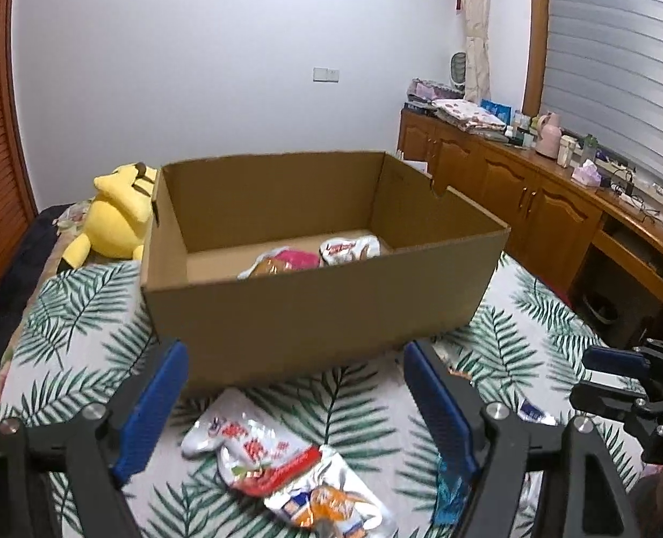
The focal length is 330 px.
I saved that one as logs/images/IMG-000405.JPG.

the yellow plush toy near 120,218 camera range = 73 centimeters
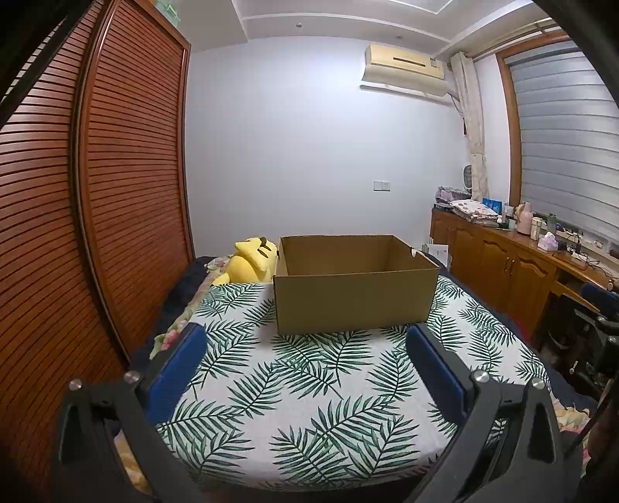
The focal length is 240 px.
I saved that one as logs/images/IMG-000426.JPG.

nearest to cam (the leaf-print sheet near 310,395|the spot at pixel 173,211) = the leaf-print sheet near 310,395
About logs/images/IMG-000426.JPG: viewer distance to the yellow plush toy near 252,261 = 109 centimeters
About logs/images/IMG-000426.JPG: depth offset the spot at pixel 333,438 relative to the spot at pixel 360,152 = -183 centimeters
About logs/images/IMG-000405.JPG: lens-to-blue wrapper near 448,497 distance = 19 centimeters
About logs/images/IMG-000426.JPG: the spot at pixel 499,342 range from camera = 34 centimeters
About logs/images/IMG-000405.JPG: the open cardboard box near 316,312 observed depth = 23 centimeters
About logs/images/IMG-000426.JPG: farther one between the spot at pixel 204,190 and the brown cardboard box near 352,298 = the spot at pixel 204,190
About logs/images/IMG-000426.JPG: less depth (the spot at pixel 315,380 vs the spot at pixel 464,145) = the spot at pixel 315,380
